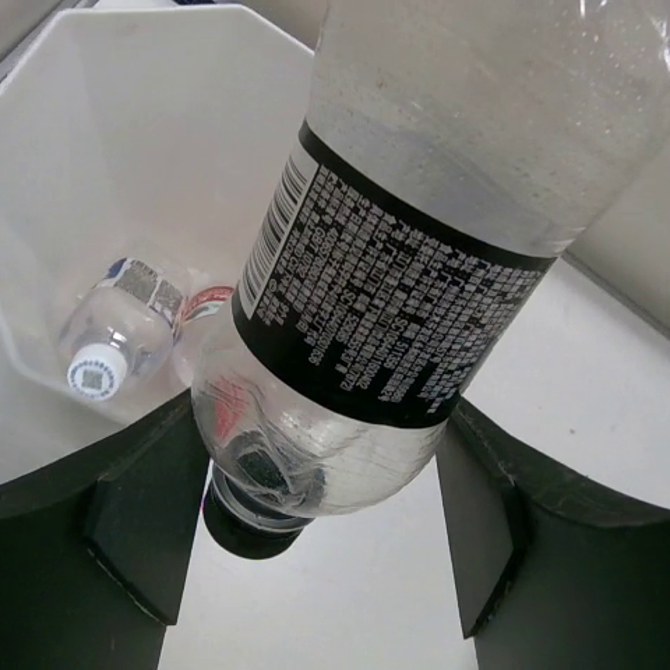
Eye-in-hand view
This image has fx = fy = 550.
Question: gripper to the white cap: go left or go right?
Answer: Left

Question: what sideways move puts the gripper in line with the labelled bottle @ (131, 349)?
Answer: 5.2 inches to the left

